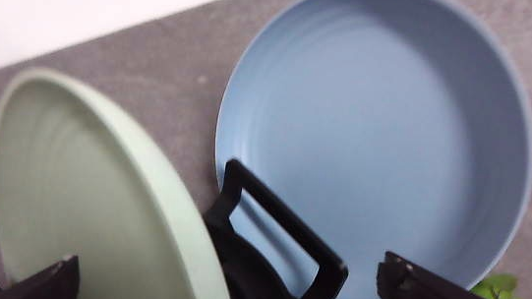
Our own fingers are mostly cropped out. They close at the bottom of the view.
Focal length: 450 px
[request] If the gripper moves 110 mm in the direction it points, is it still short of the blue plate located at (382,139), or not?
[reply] Yes.
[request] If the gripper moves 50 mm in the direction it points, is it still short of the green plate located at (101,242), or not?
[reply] Yes.
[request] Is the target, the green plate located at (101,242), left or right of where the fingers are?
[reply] Left.
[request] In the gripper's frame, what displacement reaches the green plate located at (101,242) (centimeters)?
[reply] Left 5.6 cm, down 2.1 cm, forward 6.4 cm.
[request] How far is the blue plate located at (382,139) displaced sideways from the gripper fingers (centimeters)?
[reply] Right 9.0 cm.
